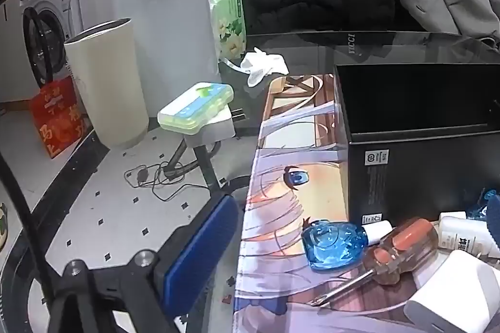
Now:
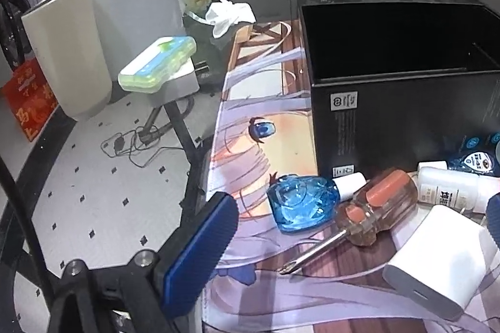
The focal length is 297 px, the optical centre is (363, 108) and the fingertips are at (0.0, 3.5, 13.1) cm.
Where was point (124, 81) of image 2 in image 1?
[163, 121]
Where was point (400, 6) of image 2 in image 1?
[428, 68]
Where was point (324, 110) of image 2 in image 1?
[359, 165]
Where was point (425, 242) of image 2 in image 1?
[444, 281]
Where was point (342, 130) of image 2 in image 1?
[373, 182]
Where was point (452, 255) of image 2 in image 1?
[467, 292]
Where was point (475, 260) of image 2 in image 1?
[489, 298]
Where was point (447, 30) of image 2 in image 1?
[470, 88]
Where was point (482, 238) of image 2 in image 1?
[496, 279]
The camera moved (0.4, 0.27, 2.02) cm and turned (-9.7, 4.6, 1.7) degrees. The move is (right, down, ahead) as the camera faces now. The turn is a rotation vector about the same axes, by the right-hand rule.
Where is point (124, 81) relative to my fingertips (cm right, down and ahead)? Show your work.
Same point in image 1: (163, 121)
Lens distortion: too large to triangulate
Depth by eye: about 20.0 cm
Right of the camera: about -21.3 cm
Down from the camera: about -2.4 cm
Offset = (right, down, depth) - fingertips = (-21.3, -2.4, 20.0) - (0.0, 3.5, 13.1) = (-21.3, -5.9, 6.9) cm
Between the fingers? no
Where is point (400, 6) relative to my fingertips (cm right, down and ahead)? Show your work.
Same point in image 1: (428, 68)
Lens distortion: small
Without the rotation = (428, 68) rotated by (9.7, -4.6, -1.7) degrees = (403, 14)
Disparity in y = 14 - 6 = 8 px, too small to triangulate
Depth by eye: about 24.6 cm
Right of the camera: about 3.3 cm
Down from the camera: about -8.8 cm
Offset = (right, down, depth) - fingertips = (3.3, -8.8, 24.6) - (0.0, 3.5, 13.1) = (3.3, -12.3, 11.5) cm
Between the fingers? no
